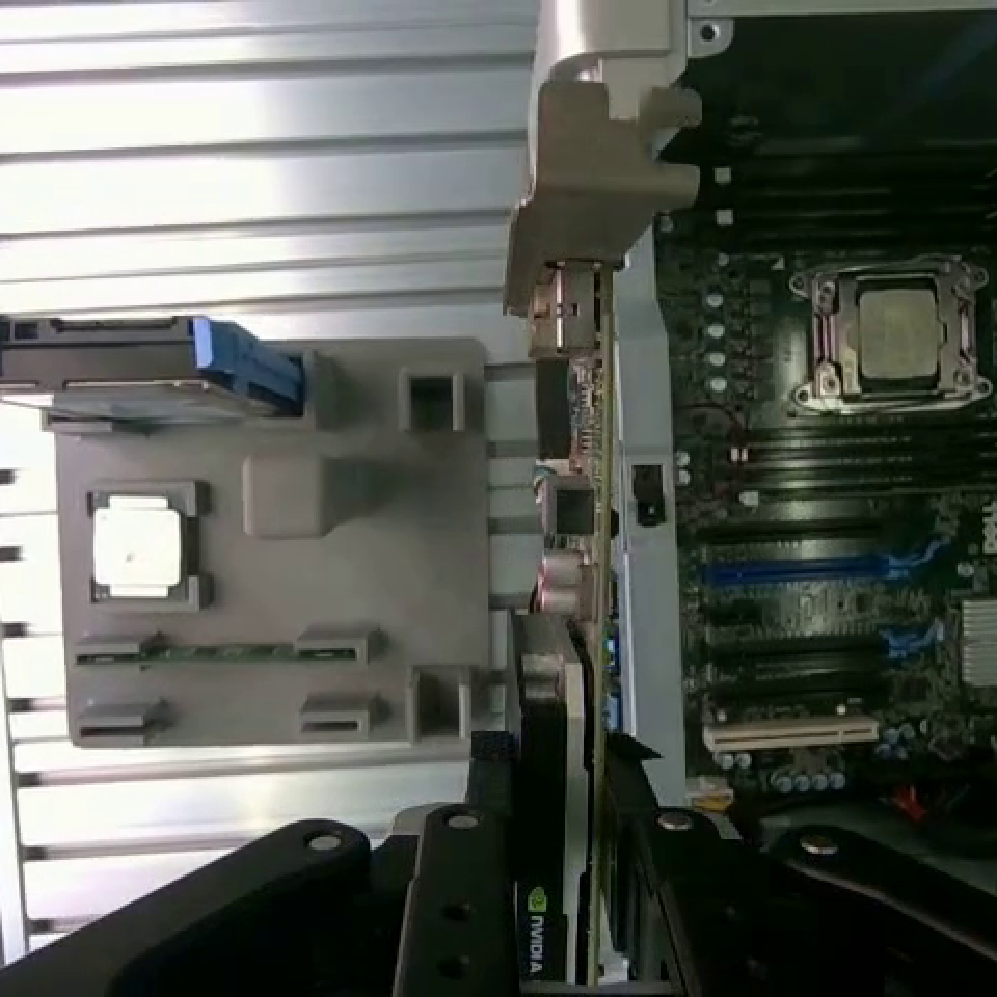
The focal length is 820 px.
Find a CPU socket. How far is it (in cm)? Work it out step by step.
Position in the image: (890, 322)
Endpoints: (812, 341), (976, 332)
Size in pixels = √((976 - 812)² + (341 - 332)²) = 164 px
Actual size ≈ 8.4 cm
Depth = focal length × actual size / size in pixels = 820 × 8.4 / 164 = 42.0 cm
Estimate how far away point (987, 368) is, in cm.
41.3
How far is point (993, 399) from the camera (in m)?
0.414
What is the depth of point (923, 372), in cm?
40.6
